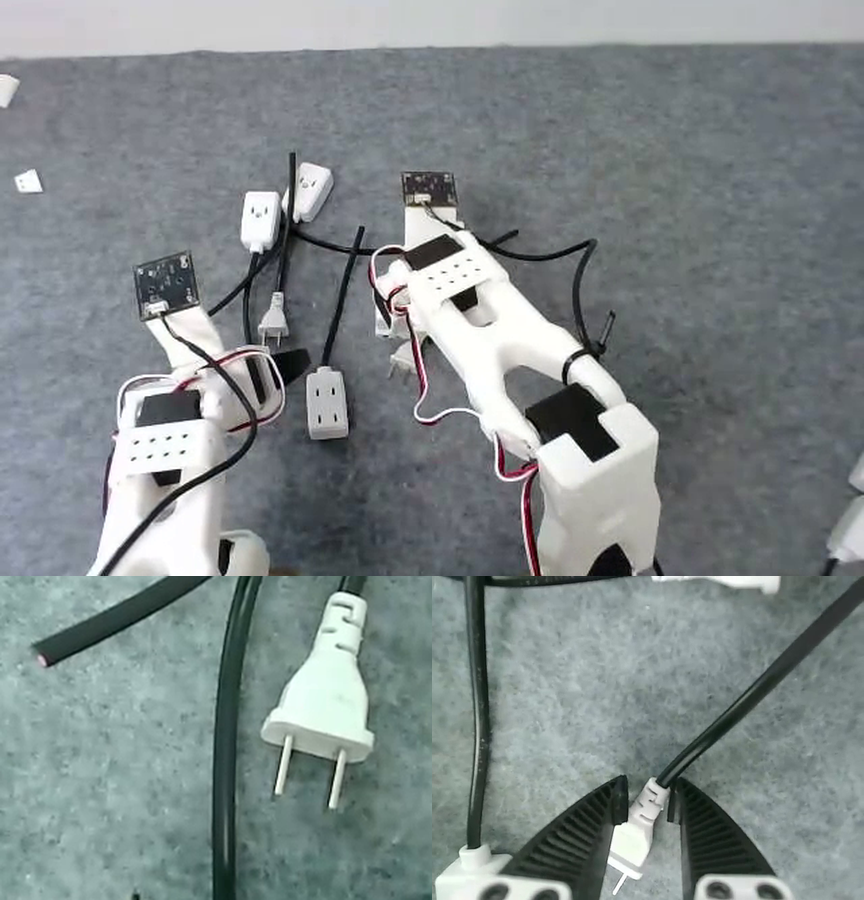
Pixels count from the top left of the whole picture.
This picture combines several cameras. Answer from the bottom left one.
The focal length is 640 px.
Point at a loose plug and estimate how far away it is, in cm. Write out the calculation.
Location: (322, 708)
Edges: (290, 681), (366, 720)
Size in the image = sqrt((366 - 290)^2 + (720 - 681)^2) = 85 px
Real size ≈ 1.8 cm
Distance from the camera = focal length * real size / size in the image = 640 * 1.8 / 85 = 13.6 cm
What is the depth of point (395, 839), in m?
0.15
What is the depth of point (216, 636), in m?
0.14
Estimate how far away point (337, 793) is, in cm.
14.4
